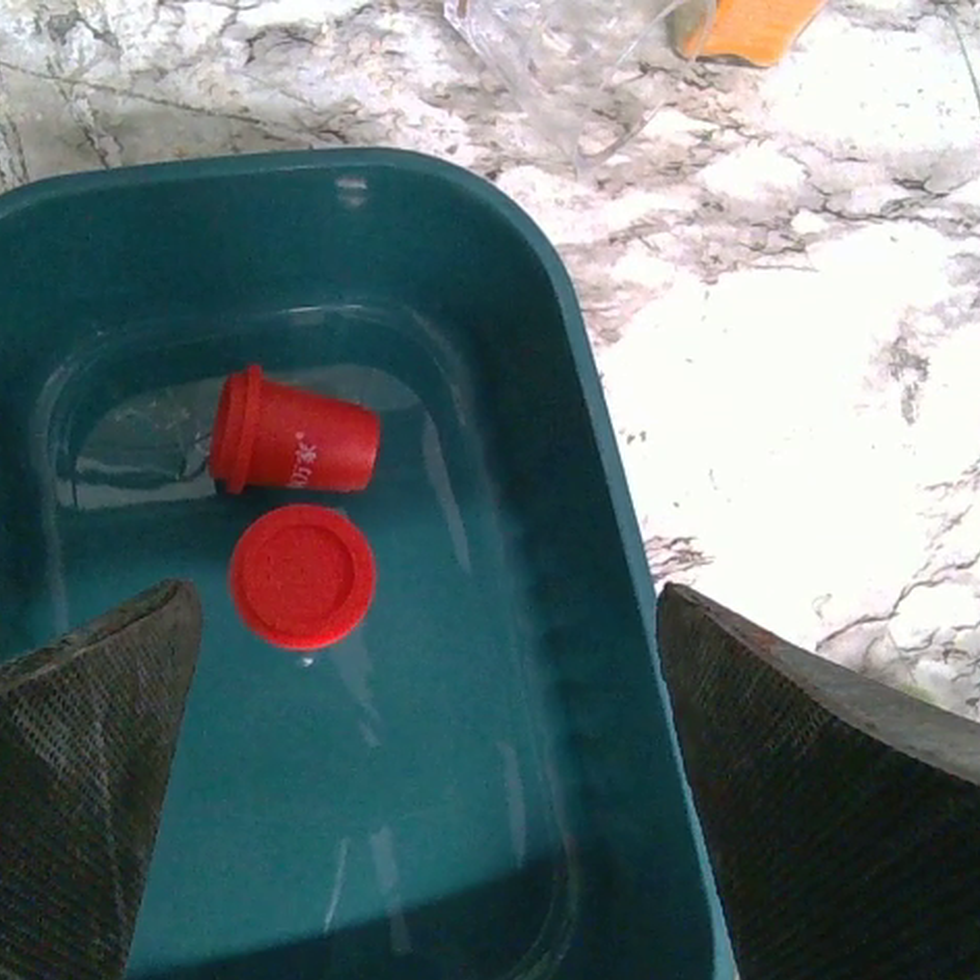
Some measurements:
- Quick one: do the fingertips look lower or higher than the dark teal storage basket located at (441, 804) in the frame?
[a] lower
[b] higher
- b
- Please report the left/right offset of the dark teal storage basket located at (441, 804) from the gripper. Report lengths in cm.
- Right: 0.9 cm
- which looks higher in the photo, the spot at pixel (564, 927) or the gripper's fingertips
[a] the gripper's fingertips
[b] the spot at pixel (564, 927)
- a
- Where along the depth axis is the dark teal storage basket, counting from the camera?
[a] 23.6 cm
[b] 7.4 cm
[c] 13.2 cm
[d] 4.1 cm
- a
